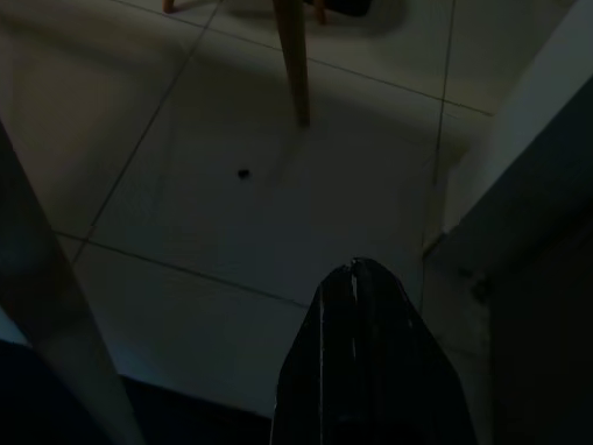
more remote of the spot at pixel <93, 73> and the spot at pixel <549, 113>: the spot at pixel <93, 73>
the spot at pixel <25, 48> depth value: 38 inches
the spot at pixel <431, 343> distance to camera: 3 inches
